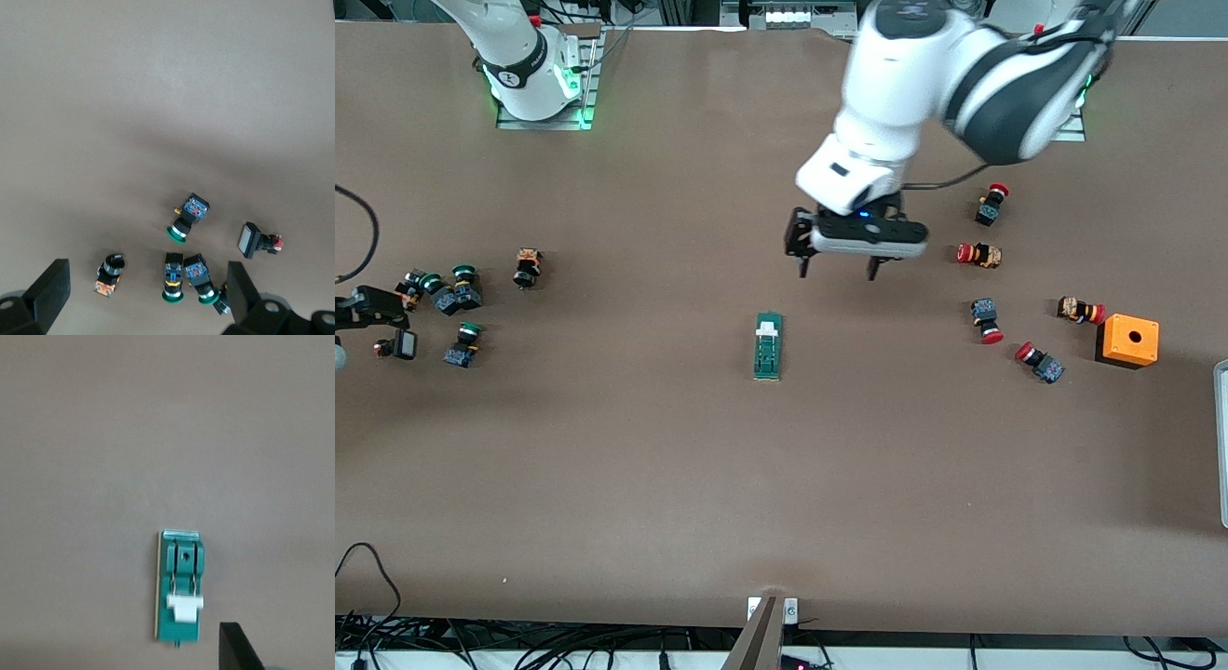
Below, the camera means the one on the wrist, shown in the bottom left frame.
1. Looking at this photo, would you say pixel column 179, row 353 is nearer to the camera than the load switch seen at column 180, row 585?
no
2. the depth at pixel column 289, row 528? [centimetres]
49.6 centimetres
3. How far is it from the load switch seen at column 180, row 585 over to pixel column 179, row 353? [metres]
0.294 metres
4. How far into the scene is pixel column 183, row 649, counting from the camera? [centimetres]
44.5 centimetres
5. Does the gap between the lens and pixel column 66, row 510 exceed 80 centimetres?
no
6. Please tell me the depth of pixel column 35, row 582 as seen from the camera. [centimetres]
41.8 centimetres
